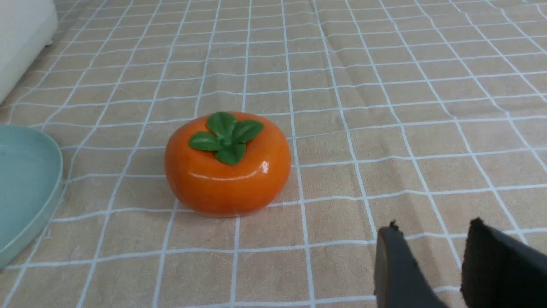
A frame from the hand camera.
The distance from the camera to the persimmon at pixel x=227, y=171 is 25.2 cm.
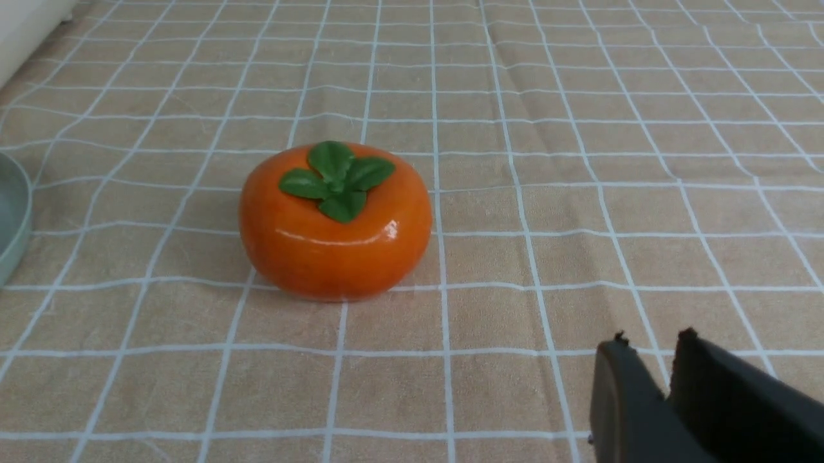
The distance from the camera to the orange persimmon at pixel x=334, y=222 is 25.0 cm.
